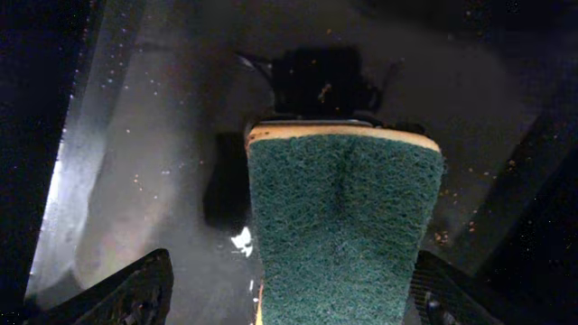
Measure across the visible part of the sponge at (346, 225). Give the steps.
Physical span ≈ 4.7 cm
Endpoints: (255, 225), (425, 225)
Span in pixels = 425 - 255 = 170 px
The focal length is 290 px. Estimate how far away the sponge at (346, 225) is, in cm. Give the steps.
Distance = focal length · physical span / span in pixels = 290 · 4.7 / 170 = 8.0 cm
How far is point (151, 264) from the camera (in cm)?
8.7
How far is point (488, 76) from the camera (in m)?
0.097
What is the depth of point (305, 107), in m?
0.103
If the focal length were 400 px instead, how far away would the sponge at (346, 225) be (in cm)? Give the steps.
Distance = focal length · physical span / span in pixels = 400 · 4.7 / 170 = 11.1 cm
